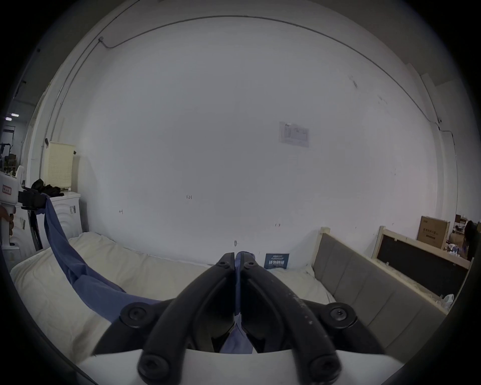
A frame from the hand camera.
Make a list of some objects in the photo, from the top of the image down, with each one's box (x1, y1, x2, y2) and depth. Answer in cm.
white paper notice: [279, 122, 309, 147]; 89.0 cm
dark teal sign: [264, 254, 289, 269]; 93.6 cm

